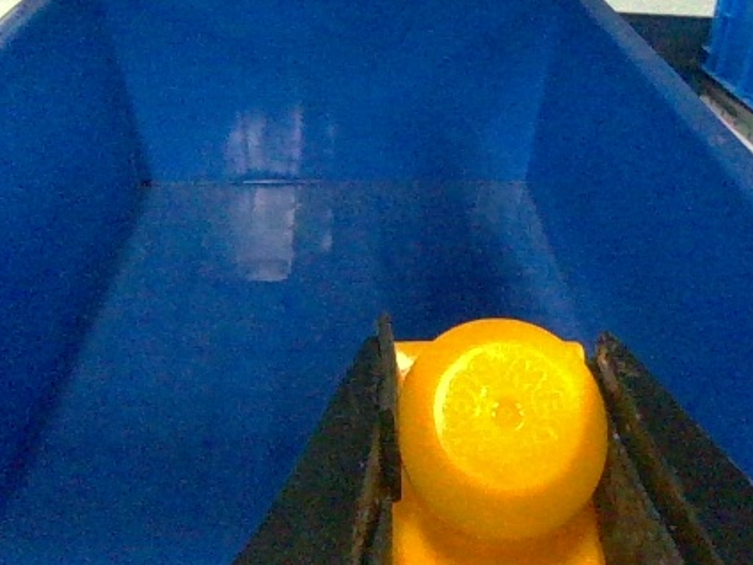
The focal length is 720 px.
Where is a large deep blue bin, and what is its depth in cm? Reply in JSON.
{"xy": [128, 233], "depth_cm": 51.7}
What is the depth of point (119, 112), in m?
0.52
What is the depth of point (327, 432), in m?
0.07
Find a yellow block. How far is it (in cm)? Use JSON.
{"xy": [503, 423], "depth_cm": 8.2}
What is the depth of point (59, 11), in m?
0.43
